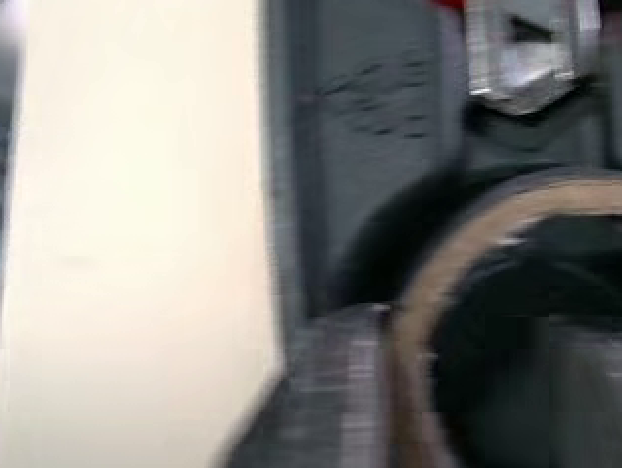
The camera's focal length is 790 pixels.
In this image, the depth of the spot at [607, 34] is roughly 111 mm.
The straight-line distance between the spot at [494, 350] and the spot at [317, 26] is 53 mm.
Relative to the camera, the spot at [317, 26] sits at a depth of 117 mm.
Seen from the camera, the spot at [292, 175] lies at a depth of 110 mm.
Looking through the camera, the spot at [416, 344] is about 93 mm away.
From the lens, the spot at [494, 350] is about 101 mm away.
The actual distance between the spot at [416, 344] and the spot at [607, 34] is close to 55 mm.
